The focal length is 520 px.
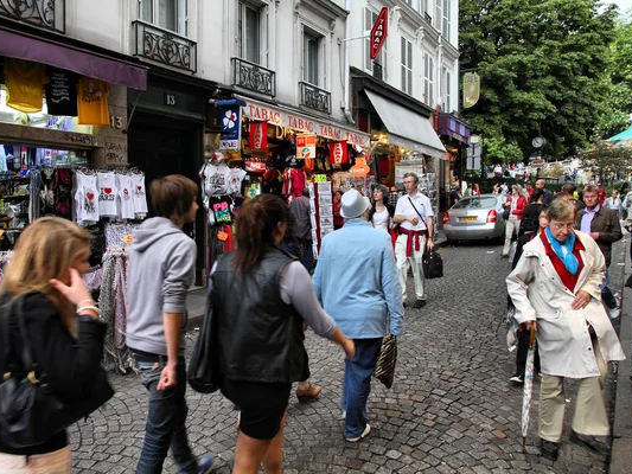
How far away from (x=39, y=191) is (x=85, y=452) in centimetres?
442

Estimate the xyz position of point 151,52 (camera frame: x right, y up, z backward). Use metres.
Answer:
(-2.67, 2.99, -8.44)

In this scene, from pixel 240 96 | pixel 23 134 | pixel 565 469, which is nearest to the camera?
pixel 565 469

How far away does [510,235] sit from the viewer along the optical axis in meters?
13.1

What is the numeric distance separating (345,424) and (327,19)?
12.3 meters

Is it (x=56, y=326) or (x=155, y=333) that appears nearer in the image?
(x=56, y=326)

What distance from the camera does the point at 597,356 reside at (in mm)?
3661

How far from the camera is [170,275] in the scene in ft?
8.88

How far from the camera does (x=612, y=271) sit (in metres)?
11.3

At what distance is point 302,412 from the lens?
4241mm

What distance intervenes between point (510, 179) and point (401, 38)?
49.6ft

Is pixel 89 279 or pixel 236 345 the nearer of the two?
pixel 236 345

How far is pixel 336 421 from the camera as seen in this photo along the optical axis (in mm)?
4099

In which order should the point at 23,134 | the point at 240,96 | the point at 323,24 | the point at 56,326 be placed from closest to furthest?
the point at 56,326
the point at 23,134
the point at 240,96
the point at 323,24

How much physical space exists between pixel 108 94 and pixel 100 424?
5.12m

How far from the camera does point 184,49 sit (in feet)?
29.8

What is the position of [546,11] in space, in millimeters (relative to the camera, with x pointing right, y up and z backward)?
(11654, 11450, -26908)

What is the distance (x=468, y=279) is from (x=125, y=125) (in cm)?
687

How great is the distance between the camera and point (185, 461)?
3.13 meters

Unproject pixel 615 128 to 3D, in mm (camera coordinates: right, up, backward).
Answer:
(20254, 7327, -35980)

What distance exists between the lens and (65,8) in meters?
7.17

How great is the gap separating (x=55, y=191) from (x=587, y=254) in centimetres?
624

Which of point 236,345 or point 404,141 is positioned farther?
point 404,141
